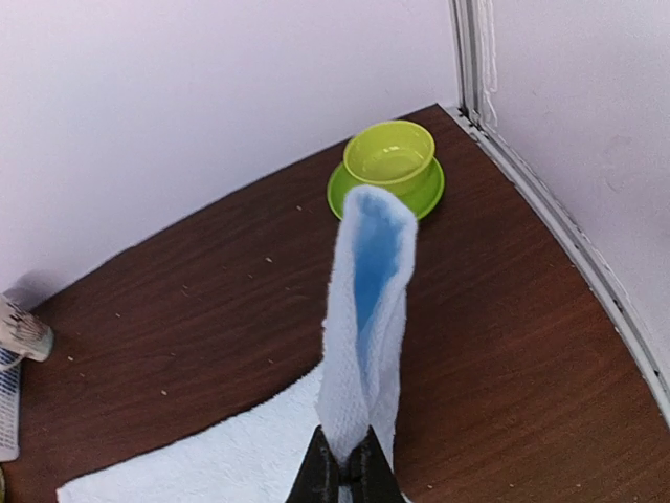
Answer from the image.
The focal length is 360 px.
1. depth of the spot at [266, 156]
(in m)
About 0.527 m.
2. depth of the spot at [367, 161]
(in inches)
About 18.2 in.
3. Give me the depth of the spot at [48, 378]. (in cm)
About 46.2 cm.
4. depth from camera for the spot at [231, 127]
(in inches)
About 18.5 in.
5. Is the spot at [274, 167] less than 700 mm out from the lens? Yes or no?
Yes.
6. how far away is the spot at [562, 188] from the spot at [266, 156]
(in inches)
About 17.0 in.
